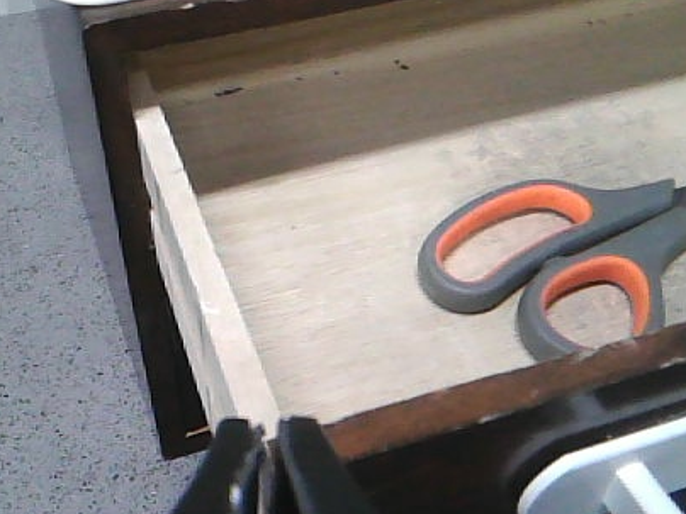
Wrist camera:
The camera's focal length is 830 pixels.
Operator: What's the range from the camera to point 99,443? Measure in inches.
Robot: Maybe 14.8 inches.
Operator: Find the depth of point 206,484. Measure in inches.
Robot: Looks like 3.6 inches.
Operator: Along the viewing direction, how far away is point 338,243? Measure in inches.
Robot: I'd estimate 12.1 inches.
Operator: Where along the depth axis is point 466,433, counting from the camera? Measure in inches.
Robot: Its depth is about 6.6 inches.
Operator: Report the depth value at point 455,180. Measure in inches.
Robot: Maybe 13.1 inches.
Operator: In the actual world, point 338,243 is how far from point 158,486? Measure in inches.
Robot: I'd say 5.6 inches.
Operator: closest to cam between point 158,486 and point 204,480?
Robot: That's point 204,480.
